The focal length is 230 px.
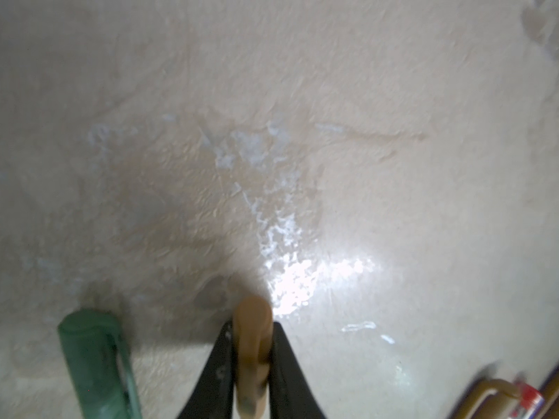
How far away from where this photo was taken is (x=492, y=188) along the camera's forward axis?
113 millimetres

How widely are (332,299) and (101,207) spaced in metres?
0.095

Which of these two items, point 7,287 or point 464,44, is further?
point 464,44

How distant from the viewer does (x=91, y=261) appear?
7.3 cm

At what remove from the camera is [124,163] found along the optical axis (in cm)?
6.8

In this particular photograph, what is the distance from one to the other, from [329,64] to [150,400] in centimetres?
14.0

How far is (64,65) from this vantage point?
0.056 m

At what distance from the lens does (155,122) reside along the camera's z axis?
0.067 m

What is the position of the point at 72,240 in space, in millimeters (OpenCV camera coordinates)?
(-67, 10, 69)

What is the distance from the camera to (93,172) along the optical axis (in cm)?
6.6

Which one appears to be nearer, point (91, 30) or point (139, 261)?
point (91, 30)

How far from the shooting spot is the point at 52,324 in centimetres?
7.5

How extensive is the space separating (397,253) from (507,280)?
6.9 centimetres

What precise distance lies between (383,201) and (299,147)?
0.042 metres

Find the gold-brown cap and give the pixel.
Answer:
(252, 311)

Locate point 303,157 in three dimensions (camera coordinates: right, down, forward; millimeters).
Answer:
(8, -17, 84)

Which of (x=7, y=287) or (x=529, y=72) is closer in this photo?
(x=7, y=287)

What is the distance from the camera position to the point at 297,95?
77 millimetres
